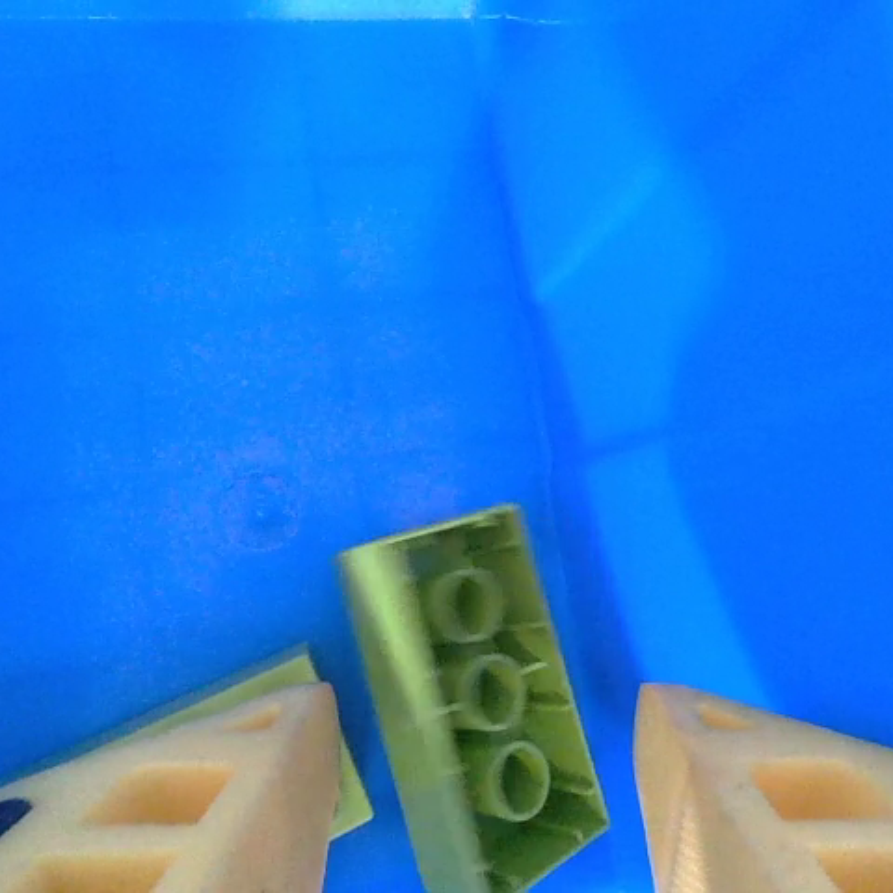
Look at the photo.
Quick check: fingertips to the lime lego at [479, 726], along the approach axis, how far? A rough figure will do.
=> 0.02 metres
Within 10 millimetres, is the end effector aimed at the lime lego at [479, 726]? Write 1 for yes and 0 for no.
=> 0
